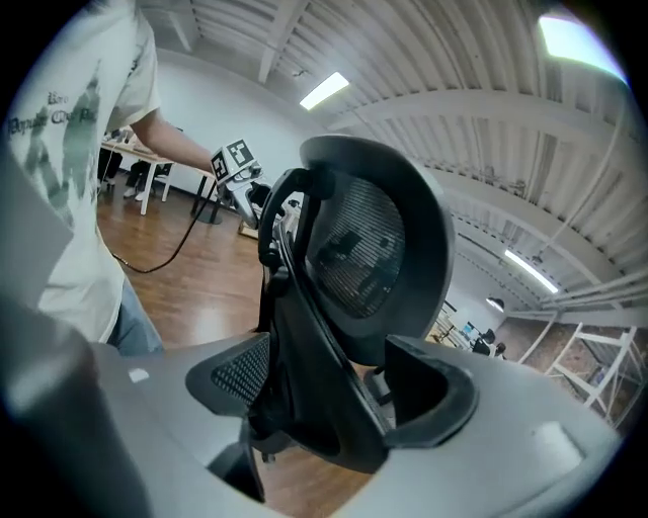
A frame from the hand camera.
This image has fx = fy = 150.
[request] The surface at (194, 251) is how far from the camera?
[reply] 1.44 m
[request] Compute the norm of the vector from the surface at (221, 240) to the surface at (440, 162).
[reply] 3.91 m
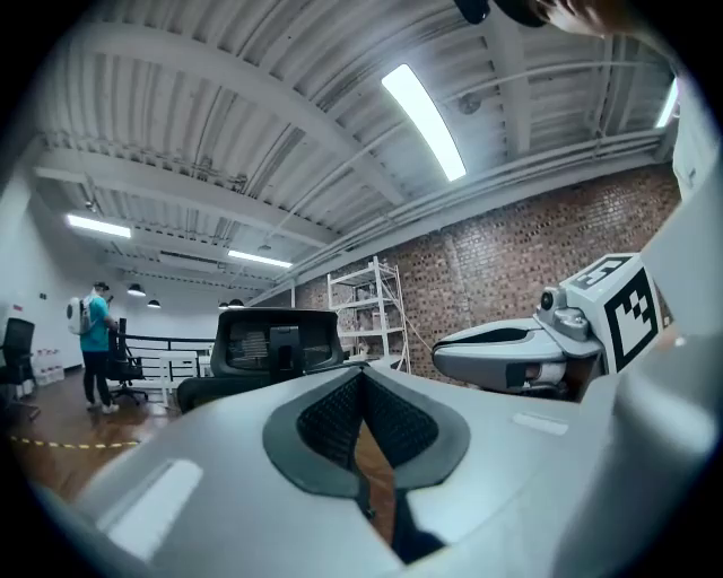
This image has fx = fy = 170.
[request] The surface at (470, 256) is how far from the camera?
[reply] 2.15 m
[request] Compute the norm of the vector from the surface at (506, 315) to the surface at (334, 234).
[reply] 3.31 m
